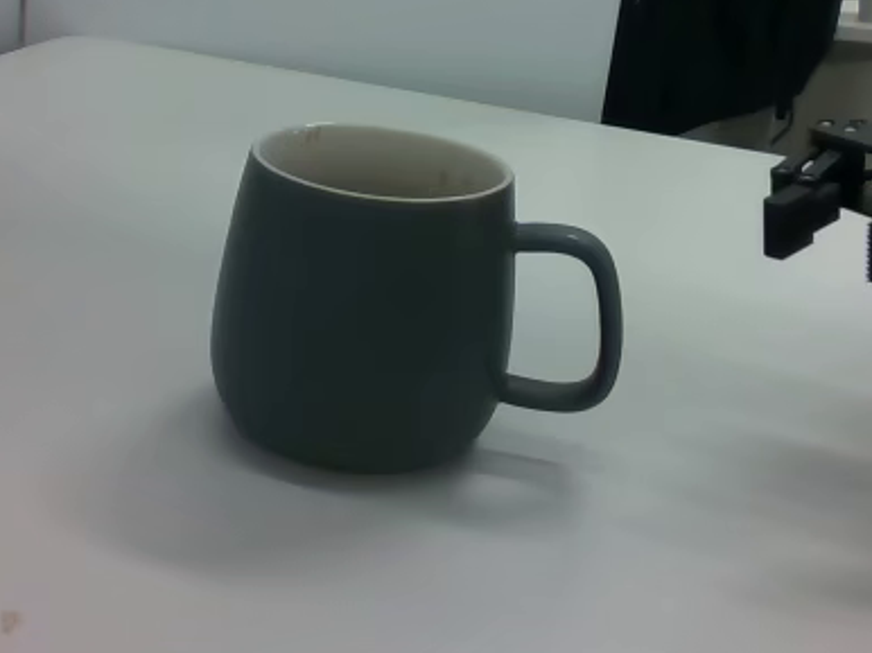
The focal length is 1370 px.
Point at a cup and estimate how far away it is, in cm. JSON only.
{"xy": [364, 297], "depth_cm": 39.2}
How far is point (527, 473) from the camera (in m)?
0.422
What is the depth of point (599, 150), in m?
0.805
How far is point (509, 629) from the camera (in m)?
0.345
